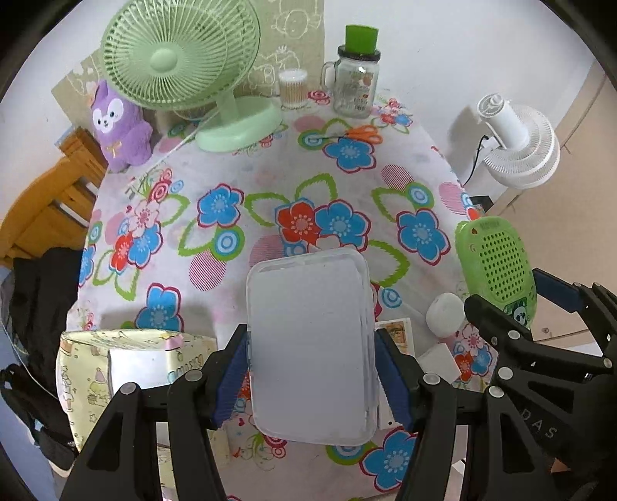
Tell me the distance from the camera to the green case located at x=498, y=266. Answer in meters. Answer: roughly 0.125 metres
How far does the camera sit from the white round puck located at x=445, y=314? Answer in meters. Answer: roughly 0.240 metres
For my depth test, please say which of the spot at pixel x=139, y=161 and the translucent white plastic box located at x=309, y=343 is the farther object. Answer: the spot at pixel x=139, y=161
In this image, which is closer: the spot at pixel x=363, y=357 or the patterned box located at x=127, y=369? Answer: the spot at pixel x=363, y=357
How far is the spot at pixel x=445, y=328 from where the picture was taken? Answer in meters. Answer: roughly 0.236 metres
